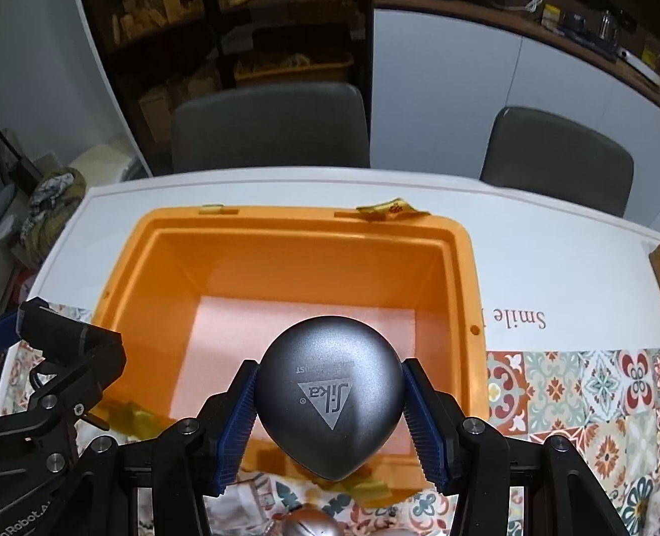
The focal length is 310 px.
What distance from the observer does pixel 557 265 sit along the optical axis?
37.9 cm

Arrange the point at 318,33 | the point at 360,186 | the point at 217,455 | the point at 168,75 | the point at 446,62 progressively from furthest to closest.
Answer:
1. the point at 318,33
2. the point at 168,75
3. the point at 446,62
4. the point at 360,186
5. the point at 217,455

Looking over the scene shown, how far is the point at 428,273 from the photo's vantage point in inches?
10.60

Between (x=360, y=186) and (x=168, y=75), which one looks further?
(x=168, y=75)

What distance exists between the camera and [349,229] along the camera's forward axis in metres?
0.245

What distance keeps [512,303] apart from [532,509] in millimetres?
354

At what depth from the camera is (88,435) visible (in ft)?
0.866

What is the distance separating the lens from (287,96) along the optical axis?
0.484 metres

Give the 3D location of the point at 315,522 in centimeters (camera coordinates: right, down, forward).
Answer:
(-1.3, 22.4, 20.5)

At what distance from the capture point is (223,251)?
279mm

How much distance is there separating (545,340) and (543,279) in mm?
97

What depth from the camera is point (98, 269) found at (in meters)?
0.416

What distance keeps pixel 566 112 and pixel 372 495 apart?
1.079 m

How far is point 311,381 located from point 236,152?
1.776ft

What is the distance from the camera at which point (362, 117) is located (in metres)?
0.502

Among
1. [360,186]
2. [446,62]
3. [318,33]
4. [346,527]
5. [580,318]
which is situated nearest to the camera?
[346,527]

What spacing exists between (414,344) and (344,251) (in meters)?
0.131

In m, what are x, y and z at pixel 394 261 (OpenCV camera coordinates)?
(0.056, -0.006, 0.264)

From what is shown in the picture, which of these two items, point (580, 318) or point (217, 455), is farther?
point (580, 318)

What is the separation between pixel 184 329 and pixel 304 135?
0.387 meters

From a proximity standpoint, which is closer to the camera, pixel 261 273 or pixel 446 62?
pixel 261 273

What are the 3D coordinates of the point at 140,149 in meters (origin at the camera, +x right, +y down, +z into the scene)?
(-0.726, -0.472, 0.969)

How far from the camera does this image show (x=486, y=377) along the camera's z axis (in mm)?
164
